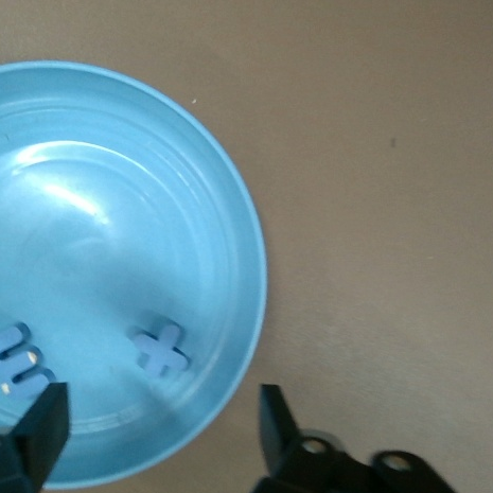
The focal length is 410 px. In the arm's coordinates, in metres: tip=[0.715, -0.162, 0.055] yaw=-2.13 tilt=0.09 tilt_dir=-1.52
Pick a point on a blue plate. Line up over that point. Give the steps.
Blue plate: pixel (58, 139)
Going straight down, the gripper lands at: (162, 374)
Offset right in the picture ≈ -0.050 m
Offset up in the picture ≈ 0.121 m
Picture right, in the arm's axes = (cos(yaw), sin(yaw)) = (cos(-2.13), sin(-2.13)) = (-0.531, -0.848)
Picture up, in the arm's axes = (-sin(yaw), cos(yaw)) = (0.848, -0.531)
Move = offset right · picture right + offset up · picture up = -0.050 · (-0.531, -0.848) + 0.121 · (0.848, -0.531) = (0.129, -0.022) m
Goal = tip + move = (0.715, -0.162) + (0.129, -0.022) = (0.844, -0.184) m
Distance to move = √(0.129² + (-0.022)²) = 0.131 m
Lined up before moving (within 0.02 m)? 0.131 ≥ 0.02, so no
